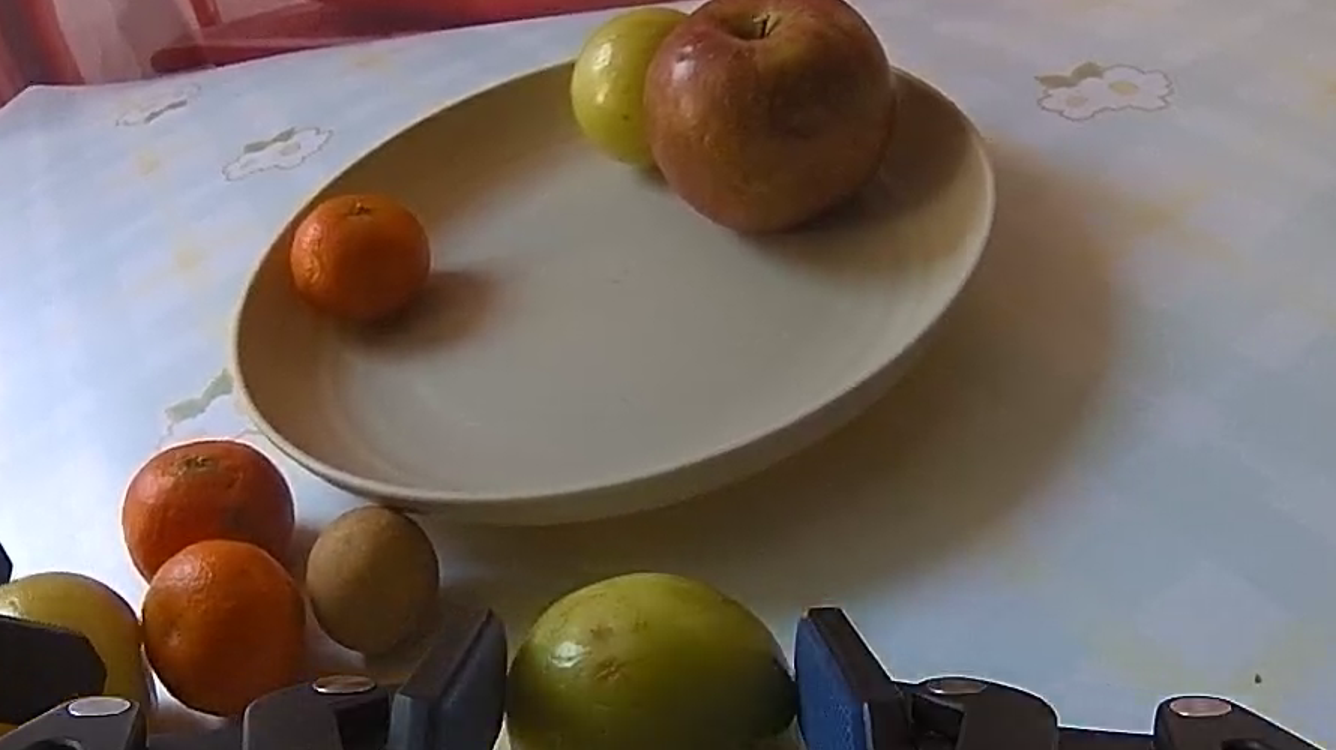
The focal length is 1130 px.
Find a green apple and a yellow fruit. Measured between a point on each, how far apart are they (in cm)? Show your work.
Green apple: pixel (607, 86), depth ≈ 31.4 cm
Yellow fruit: pixel (65, 594), depth ≈ 20.0 cm
Offset across the image ≈ 16.4 cm
Depth offset = 31.4 − 20.0 = 11.4 cm
Total distance = √(offset across the image² + depth offset²) = √(16.4² + 11.4²) = 20.0 cm
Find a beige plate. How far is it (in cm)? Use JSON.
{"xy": [598, 350], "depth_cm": 27.6}
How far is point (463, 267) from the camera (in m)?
0.32
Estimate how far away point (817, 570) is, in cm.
21.6
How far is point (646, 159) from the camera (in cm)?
32.2
